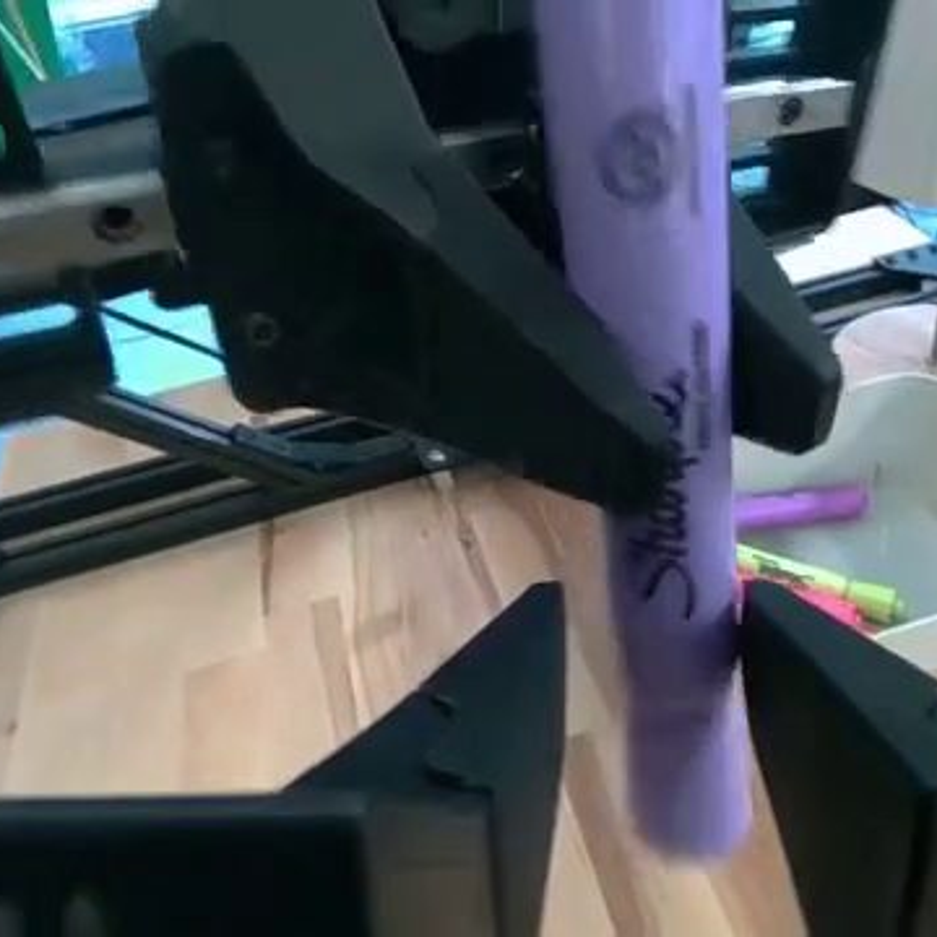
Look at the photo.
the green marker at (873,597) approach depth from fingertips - 0.285 m.
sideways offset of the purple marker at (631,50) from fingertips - 0.005 m to the left.
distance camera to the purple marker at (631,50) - 0.078 m.
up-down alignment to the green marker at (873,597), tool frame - 0.158 m down.
